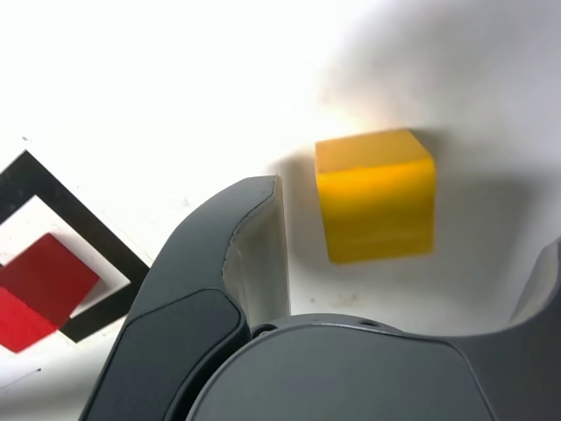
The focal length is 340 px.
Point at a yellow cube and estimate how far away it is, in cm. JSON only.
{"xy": [377, 197], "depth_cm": 12.3}
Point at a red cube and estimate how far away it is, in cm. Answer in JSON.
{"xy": [39, 294], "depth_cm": 17.3}
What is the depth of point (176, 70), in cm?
14.5
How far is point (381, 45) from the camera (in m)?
0.134
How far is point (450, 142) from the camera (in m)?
0.150
